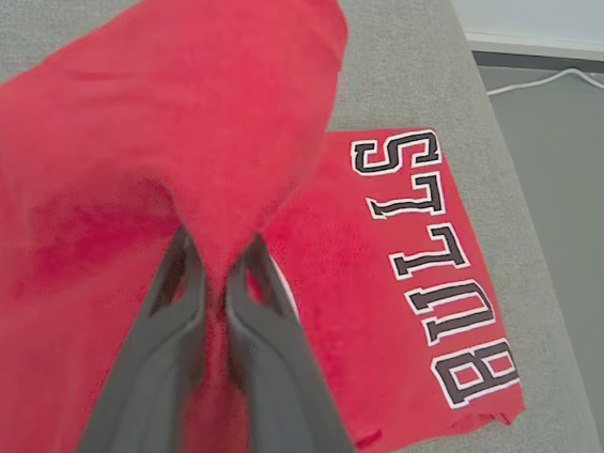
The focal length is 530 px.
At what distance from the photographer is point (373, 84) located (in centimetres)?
33.9

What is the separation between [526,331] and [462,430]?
73 mm

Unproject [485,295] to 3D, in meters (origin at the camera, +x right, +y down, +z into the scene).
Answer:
(0.095, 0.035, 0.293)

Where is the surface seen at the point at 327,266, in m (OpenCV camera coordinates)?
(0.011, 0.018, 0.252)

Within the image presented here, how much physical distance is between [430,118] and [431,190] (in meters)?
0.07

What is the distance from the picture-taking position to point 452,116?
1.176 feet

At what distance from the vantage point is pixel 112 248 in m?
0.13

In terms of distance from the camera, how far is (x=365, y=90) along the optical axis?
13.13 inches

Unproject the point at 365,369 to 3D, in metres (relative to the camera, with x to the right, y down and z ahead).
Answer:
(0.027, 0.063, 0.245)

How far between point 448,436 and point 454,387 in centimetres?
3.9

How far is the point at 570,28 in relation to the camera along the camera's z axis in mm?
800

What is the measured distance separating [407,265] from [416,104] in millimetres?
127

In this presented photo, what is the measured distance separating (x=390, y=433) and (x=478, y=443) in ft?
0.23

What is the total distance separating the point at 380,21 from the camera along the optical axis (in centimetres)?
36.6

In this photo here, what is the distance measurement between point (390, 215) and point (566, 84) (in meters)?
0.75

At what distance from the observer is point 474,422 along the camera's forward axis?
0.925ft

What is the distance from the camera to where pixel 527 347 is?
316mm

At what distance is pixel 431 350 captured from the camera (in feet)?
0.85
